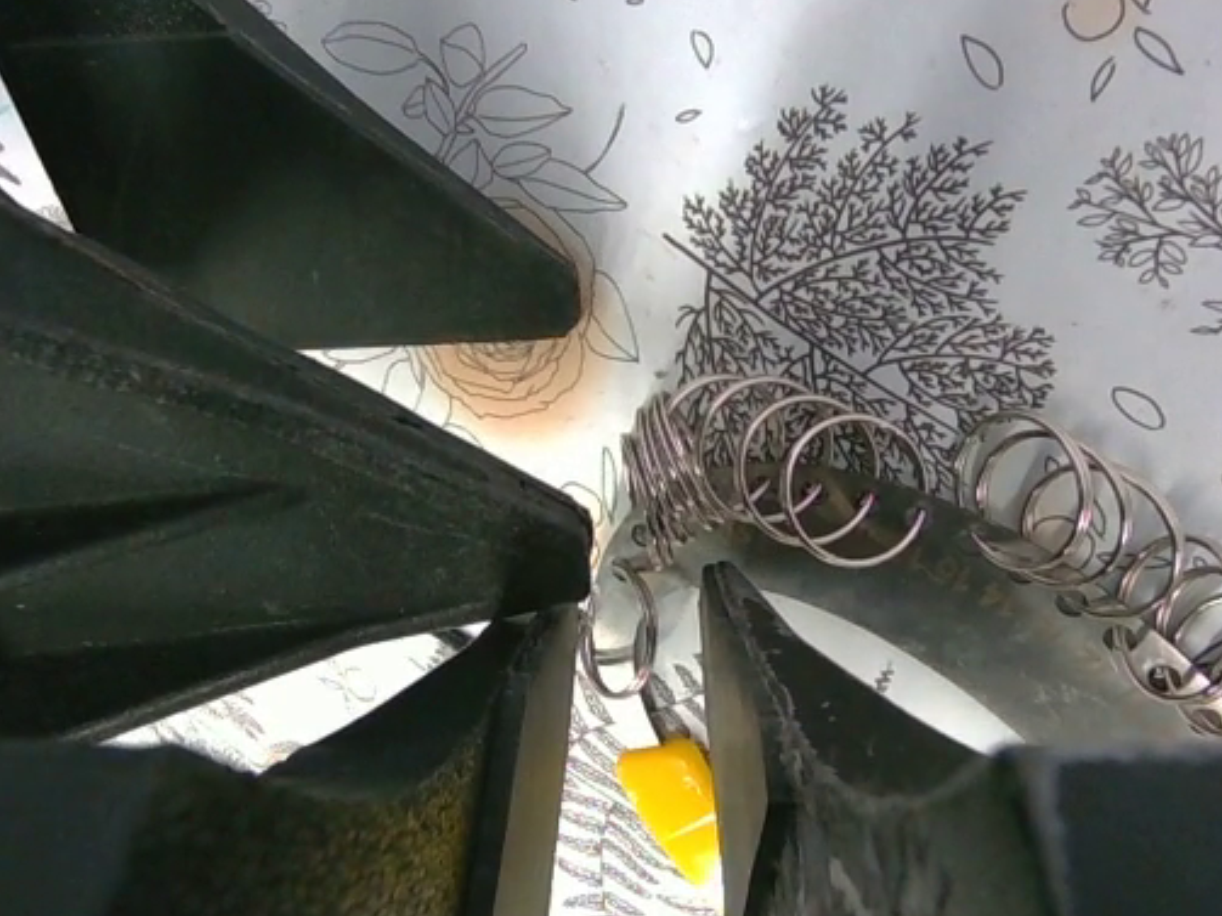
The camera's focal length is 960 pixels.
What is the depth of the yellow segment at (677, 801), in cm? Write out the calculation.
Real size ≈ 2.6 cm
Edge pixels: (652, 750), (714, 874)
Size in the image = √((714 - 652)² + (874 - 750)²) = 139 px
Distance from the camera = focal length × real size / size in the image = 960 × 2.6 / 139 = 18.0 cm
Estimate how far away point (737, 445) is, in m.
0.151
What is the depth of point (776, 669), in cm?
9.8
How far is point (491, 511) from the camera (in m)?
0.103
